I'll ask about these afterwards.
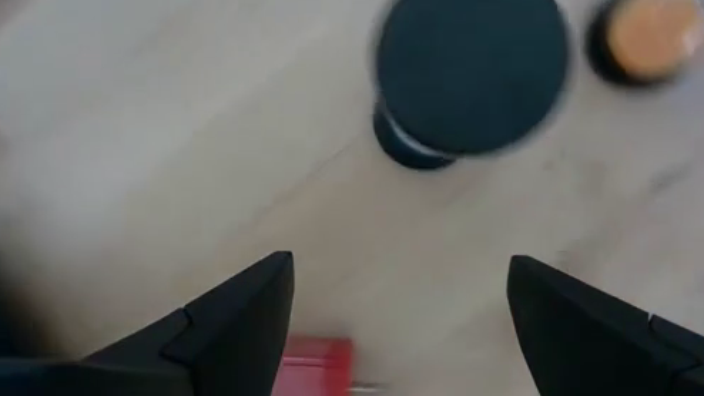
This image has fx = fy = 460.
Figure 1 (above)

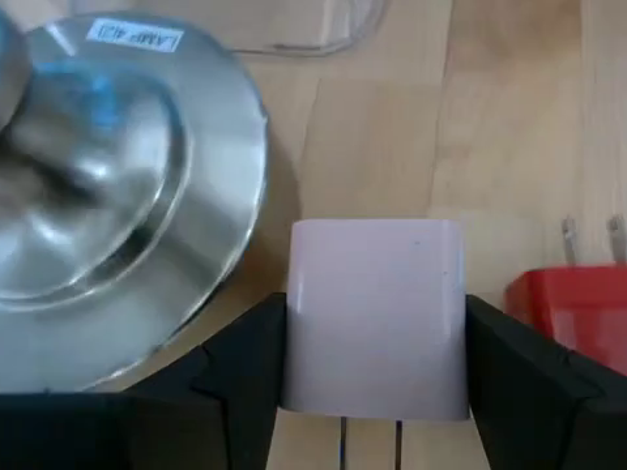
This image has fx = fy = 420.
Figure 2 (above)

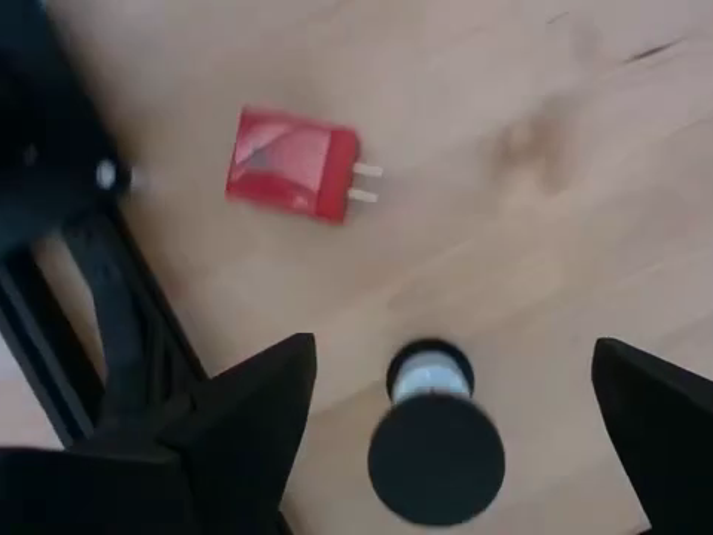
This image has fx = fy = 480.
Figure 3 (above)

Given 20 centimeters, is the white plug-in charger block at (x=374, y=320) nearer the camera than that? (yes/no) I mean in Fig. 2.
Yes
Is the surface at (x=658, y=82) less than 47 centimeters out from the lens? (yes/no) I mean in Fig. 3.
Yes
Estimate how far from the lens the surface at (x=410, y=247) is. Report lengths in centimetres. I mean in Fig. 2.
About 9.5 centimeters from the camera.
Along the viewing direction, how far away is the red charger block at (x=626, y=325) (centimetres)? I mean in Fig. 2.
Close to 9.4 centimeters.
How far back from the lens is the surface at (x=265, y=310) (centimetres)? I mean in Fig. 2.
Maybe 9.4 centimeters.
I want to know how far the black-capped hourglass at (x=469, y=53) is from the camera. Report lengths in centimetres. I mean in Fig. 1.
10.6 centimeters.
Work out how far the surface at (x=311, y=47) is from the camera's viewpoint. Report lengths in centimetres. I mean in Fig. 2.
The camera is 16.9 centimeters from the surface at (x=311, y=47).
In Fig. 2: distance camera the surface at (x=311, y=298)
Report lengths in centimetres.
It's about 9.6 centimeters away.
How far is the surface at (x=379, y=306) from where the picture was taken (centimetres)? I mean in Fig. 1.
The depth is 20.9 centimeters.
